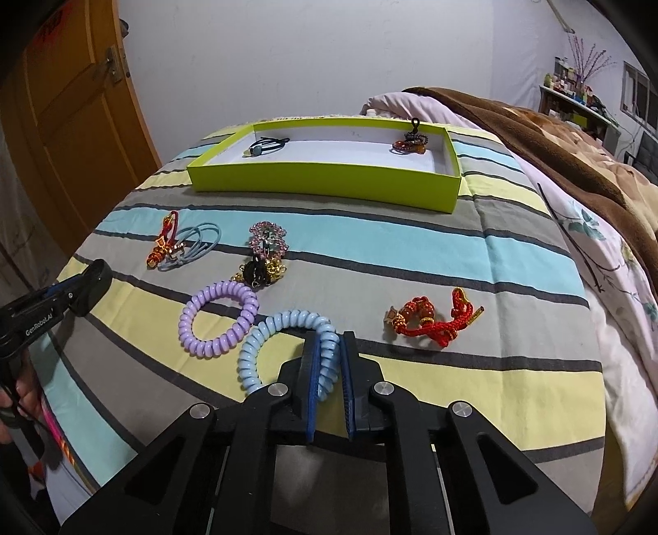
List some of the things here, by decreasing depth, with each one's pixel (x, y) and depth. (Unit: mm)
purple coil bracelet: [239, 291]; 149 mm
red braided bracelet: [463, 313]; 109 mm

